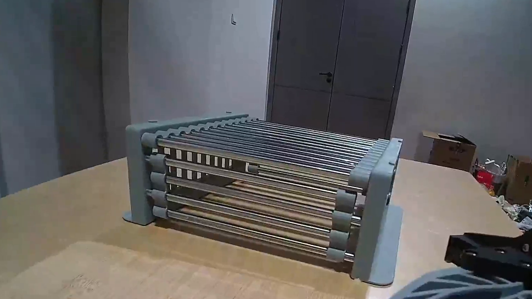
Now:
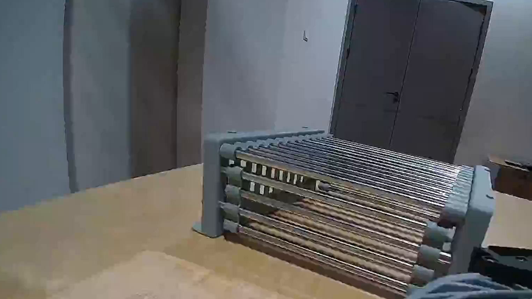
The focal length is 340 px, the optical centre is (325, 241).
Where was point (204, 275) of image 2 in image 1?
[135, 257]
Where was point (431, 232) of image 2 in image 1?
[340, 199]
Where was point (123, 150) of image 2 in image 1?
[50, 143]
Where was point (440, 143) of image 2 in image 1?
[375, 121]
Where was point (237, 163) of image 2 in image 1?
[160, 151]
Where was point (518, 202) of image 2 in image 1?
[444, 171]
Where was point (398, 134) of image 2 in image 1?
[334, 114]
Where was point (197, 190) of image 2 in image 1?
[125, 180]
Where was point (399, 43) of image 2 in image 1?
[329, 23]
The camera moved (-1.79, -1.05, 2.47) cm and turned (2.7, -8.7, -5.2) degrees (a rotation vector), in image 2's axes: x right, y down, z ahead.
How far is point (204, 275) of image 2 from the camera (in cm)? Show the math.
In image 1: (135, 257)
Lens distortion: too large to triangulate
Depth ≈ 22.0 cm
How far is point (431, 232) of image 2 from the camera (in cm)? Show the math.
In image 1: (340, 199)
Lens distortion: small
With the camera's turn undone = (340, 199) rotated by (-2.7, 8.7, 5.2) degrees = (395, 218)
Parallax in x = 395 − 431 = -36 px
Pixels from centre = 395 − 325 = 70 px
Depth = (focal length × move right − pixels from centre × move ahead) / parallax = (340 × (-1.79) − 70 × 2.47) / (-36) = (-608.6 − 172.9) / (-36) = -781.5 / (-36) = 21.7 cm
